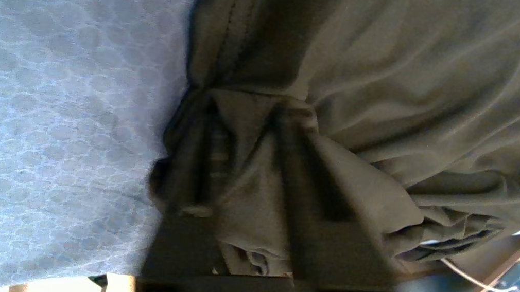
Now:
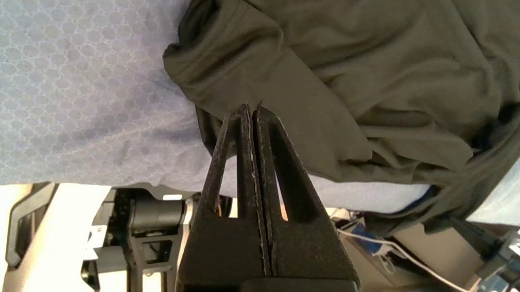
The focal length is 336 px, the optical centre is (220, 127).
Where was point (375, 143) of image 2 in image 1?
[427, 210]
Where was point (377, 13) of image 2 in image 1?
[460, 71]
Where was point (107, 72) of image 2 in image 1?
[61, 195]
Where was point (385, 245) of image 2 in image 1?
hidden
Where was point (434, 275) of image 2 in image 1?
[450, 264]
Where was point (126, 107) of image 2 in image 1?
[93, 230]
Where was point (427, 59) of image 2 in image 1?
[515, 116]
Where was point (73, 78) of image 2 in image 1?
[8, 212]
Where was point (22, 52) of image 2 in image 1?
out of view
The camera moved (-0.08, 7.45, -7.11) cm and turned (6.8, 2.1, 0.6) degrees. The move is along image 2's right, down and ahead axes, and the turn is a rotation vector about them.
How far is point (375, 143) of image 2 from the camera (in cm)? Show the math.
Match in image 1: (427, 210)
Lens distortion: small
Corrected for the turn = (427, 210) rotated by (-6.8, -2.1, -0.6) degrees = (419, 249)
Disparity in y = 249 − 143 = 106 px
Pixels from centre = 249 − 127 = 122 px
Depth = (focal length × move down − pixels from centre × move ahead) ÷ disparity = (336 × 7.45 − 122 × (-7.11)) ÷ 106 = (2503.2 − (-867.42)) ÷ 106 = 3370.62 ÷ 106 = 31.8 cm
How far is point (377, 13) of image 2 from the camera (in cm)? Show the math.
Match in image 1: (460, 71)
Lens distortion: small
Corrected for the turn = (460, 71) rotated by (-6.8, -2.1, -0.6) degrees = (439, 110)
Disparity in y = 110 − 13 = 97 px
Pixels from centre = 110 − 127 = -17 px
Depth = (focal length × move down − pixels from centre × move ahead) ÷ disparity = (336 × 7.45 − (-17) × (-7.11)) ÷ 97 = (2503.2 − 120.87) ÷ 97 = 2382.33 ÷ 97 = 24.6 cm
